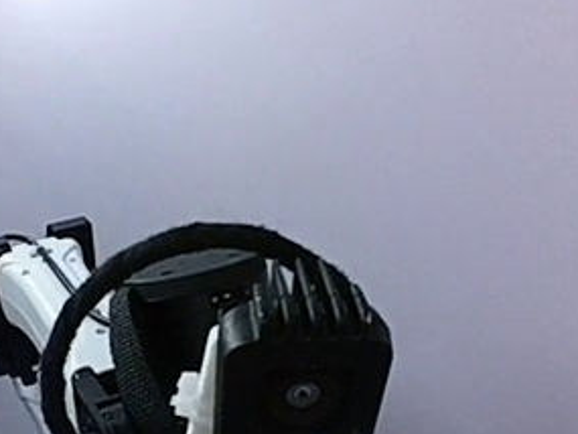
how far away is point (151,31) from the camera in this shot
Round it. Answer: 0.67 m.
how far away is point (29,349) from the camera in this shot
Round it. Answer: 0.49 m.
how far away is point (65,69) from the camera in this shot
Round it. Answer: 0.68 m.
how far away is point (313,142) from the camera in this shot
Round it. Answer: 0.68 m.
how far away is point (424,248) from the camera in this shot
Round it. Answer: 0.69 m.
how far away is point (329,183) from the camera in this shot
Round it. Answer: 0.68 m.
